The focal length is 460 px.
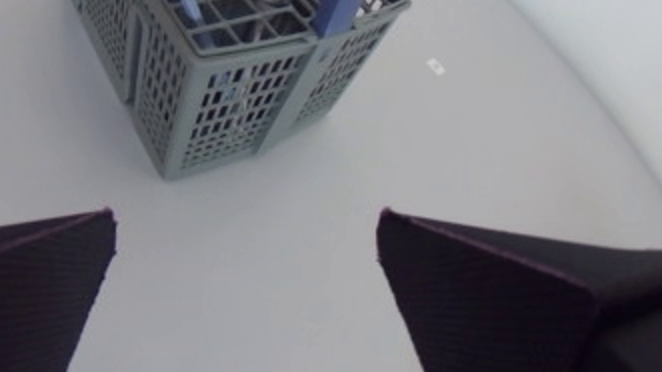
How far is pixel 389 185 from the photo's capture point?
339 mm

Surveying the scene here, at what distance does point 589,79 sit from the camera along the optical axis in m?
0.585

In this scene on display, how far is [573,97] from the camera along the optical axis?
540 mm

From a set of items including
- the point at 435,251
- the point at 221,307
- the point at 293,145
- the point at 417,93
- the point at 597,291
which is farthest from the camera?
the point at 417,93

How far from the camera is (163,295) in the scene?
0.237m

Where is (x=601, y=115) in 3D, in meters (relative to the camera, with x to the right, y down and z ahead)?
(0.385, -0.079, 0.556)

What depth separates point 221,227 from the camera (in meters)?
0.270

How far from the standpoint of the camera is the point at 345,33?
0.691ft

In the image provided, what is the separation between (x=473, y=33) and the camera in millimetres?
499

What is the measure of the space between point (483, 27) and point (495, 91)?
109mm

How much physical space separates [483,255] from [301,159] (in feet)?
0.828

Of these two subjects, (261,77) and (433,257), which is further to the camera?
(261,77)

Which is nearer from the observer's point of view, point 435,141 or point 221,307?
point 221,307

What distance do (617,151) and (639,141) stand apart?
0.277ft

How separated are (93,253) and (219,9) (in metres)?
0.138

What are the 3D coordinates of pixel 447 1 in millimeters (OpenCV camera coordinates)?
(149, -218, 512)

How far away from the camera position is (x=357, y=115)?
35.8cm

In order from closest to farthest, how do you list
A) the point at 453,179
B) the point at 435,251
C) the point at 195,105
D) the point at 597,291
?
1. the point at 597,291
2. the point at 435,251
3. the point at 195,105
4. the point at 453,179

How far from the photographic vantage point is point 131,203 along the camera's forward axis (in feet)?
0.824

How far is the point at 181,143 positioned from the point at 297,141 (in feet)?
0.356

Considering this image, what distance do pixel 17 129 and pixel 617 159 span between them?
64.7 cm

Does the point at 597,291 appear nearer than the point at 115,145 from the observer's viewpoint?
Yes

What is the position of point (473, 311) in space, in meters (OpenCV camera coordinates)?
(0.024, 0.021, 0.072)
